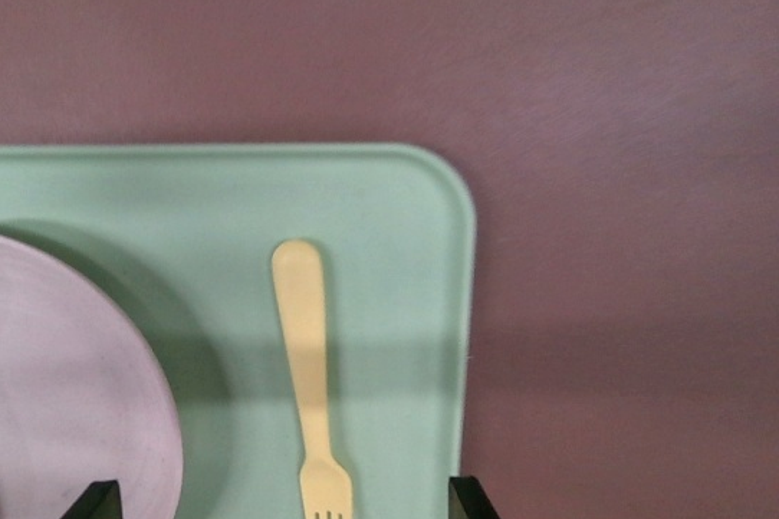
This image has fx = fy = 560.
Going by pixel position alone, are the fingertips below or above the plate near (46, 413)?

In the frame, the fingertips are below the plate near (46, 413).

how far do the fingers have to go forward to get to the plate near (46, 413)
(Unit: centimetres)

Approximately 11.6 cm.

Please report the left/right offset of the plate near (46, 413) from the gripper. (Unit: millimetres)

128 mm left or so.

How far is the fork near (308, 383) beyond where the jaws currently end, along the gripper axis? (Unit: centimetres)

9.7 cm ahead.

